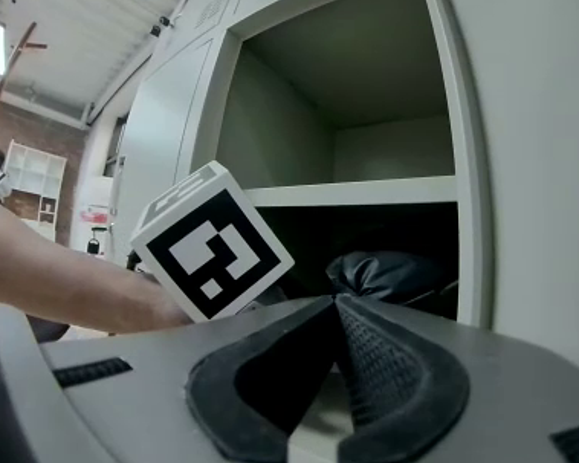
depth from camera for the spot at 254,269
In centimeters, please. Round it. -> 13 centimeters.
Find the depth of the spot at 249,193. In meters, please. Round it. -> 0.25 meters.
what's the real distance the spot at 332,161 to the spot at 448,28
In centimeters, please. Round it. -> 47 centimeters.
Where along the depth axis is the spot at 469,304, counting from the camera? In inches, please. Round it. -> 4 inches.
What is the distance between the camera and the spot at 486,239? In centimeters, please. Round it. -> 9 centimeters.
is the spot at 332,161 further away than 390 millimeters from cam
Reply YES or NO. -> YES.
